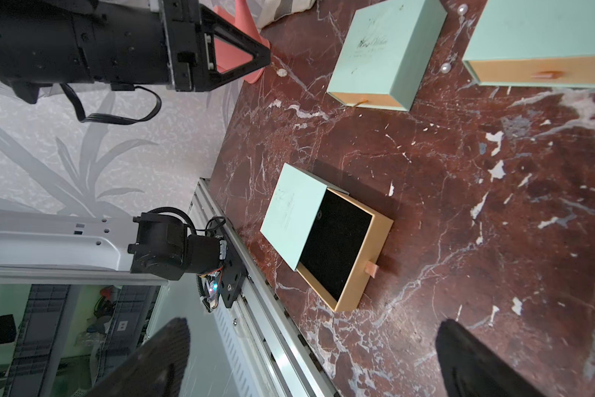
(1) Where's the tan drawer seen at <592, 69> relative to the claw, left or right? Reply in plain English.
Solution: From what I can see, right.
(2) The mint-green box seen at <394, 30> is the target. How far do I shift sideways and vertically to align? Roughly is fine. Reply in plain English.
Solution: Approximately 8 cm right and 10 cm up.
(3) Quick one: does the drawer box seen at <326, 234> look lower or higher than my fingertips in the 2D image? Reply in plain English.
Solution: In the 2D image, the drawer box seen at <326, 234> appears higher than the fingertips.
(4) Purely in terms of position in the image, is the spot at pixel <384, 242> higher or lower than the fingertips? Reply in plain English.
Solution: The spot at pixel <384, 242> is higher in the image.
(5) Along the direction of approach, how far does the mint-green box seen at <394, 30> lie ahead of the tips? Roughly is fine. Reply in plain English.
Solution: Close to 21 cm.
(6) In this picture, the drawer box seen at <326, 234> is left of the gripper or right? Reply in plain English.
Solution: Right!
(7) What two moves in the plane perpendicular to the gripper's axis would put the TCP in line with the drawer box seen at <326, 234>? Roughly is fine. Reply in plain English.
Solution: Shift 2 cm right and 7 cm down.
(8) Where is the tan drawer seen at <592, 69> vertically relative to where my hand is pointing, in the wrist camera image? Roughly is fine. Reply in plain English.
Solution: Target offset 8 cm up.
